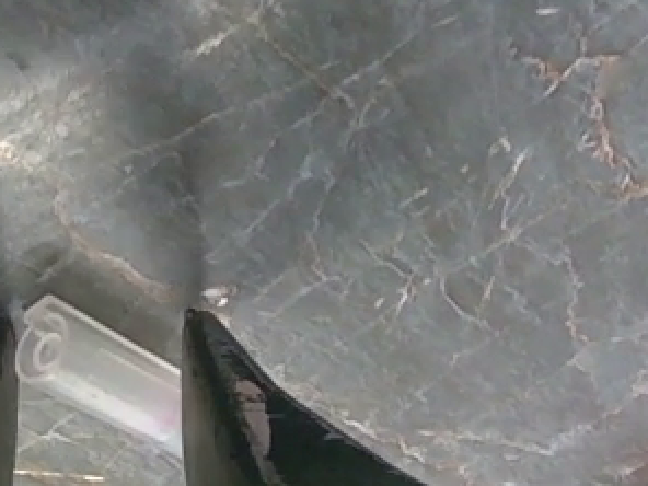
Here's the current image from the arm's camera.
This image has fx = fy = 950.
<question>Check: the spot at pixel (346, 47) nearer than 30 cm to camera? Write 1 for yes and 0 for no.</question>
<answer>1</answer>
<question>what's the real distance the spot at pixel (616, 174) to the spot at pixel (640, 274)
[cm]</question>
<answer>2.8 cm</answer>
<question>Is the spot at pixel (434, 184) more than 30 cm from where the picture was taken? Write 1 for yes and 0 for no.</question>
<answer>0</answer>
